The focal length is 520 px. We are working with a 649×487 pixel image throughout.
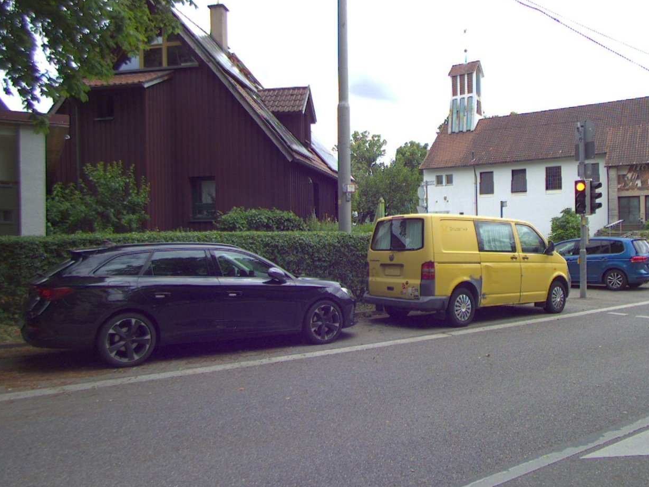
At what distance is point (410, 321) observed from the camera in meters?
9.14

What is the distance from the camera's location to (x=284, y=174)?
16.0m

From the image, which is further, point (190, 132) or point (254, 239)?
point (190, 132)

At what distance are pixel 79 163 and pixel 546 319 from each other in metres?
12.4

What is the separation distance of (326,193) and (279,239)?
10.9 m

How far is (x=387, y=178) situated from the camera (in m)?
20.5

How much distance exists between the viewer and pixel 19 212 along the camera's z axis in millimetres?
12511

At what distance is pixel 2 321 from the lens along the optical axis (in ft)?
26.2

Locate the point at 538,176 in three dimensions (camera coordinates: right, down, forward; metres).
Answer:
(20.66, -6.21, 49.00)

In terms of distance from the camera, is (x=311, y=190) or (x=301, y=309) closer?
(x=301, y=309)

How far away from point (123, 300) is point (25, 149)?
8.13 m

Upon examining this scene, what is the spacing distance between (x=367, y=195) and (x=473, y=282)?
1356 cm

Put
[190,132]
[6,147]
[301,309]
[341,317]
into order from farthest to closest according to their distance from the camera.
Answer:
[190,132] → [6,147] → [341,317] → [301,309]

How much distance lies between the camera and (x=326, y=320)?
7.59 metres

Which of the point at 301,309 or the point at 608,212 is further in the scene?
the point at 608,212

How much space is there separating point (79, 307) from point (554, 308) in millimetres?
9021

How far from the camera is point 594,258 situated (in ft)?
52.2

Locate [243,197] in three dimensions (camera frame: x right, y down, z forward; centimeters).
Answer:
(-249, -138, 1637)

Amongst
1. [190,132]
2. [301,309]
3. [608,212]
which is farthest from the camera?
[608,212]

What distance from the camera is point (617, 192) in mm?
43899

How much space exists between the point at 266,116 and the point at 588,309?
10365mm

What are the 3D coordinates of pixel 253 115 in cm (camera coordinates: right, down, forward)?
(-216, -375, 1591)

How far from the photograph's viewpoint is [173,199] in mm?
16984
